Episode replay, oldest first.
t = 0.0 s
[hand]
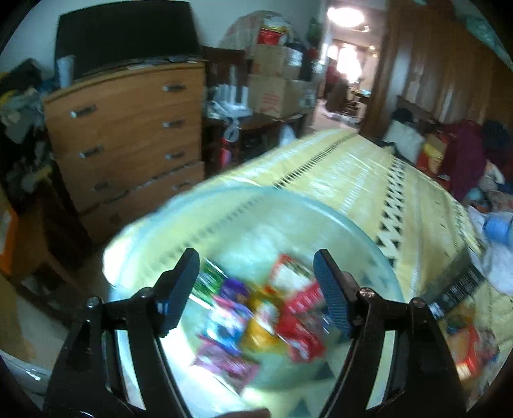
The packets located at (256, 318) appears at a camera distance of 223 mm.
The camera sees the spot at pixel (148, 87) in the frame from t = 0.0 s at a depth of 624 mm.
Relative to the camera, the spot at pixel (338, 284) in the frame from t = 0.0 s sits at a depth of 81 mm.
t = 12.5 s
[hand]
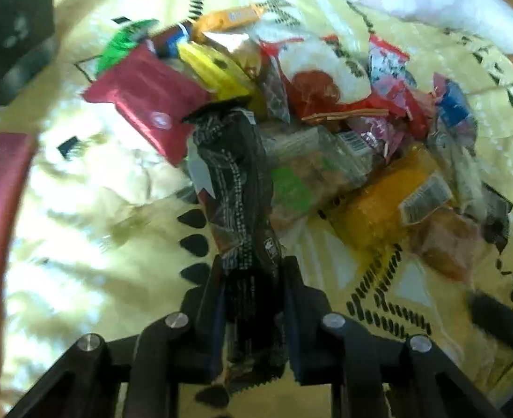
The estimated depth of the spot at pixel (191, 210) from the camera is 177 mm.
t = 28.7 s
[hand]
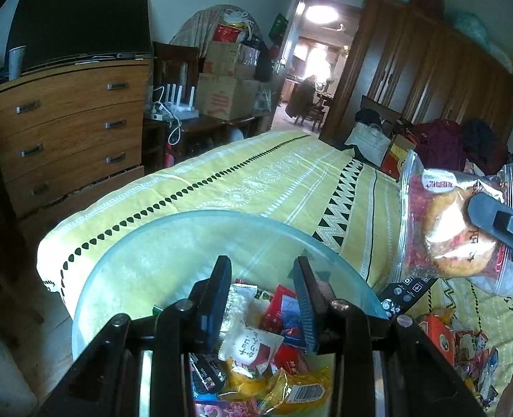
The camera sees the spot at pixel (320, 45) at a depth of 3673 mm.
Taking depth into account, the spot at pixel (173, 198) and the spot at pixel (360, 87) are 1988 mm apart.
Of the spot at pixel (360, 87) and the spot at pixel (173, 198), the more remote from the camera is the spot at pixel (360, 87).
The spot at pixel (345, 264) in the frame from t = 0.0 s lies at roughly 361 mm from the camera.
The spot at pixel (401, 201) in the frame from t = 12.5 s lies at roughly 171 mm from the camera.
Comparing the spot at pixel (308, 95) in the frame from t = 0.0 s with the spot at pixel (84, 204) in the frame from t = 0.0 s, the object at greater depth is the spot at pixel (308, 95) in the frame from t = 0.0 s.
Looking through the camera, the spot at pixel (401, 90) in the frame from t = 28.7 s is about 1464 mm away.
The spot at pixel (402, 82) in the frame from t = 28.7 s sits 1429 mm from the camera.
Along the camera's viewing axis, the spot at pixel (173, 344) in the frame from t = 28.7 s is 55 mm out.
